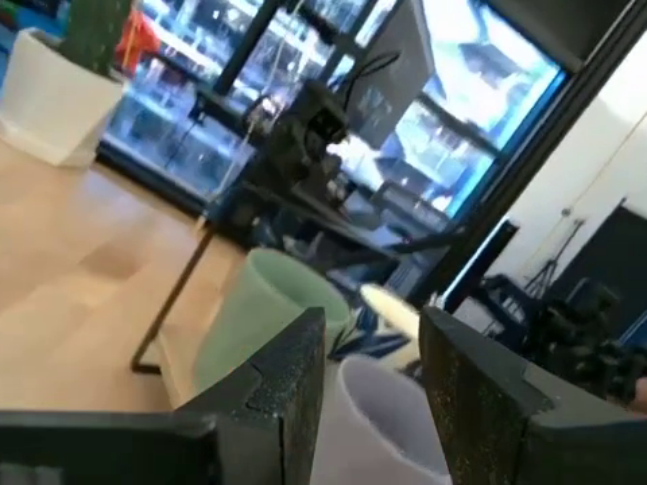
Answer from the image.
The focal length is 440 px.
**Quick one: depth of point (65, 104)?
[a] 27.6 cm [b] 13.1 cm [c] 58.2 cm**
[c]

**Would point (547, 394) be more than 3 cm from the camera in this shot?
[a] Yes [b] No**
[a]

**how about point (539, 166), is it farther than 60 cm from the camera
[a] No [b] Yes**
[b]

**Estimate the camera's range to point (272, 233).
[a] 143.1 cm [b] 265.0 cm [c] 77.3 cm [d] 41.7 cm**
[c]

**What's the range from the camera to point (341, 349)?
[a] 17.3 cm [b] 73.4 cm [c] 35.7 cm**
[c]

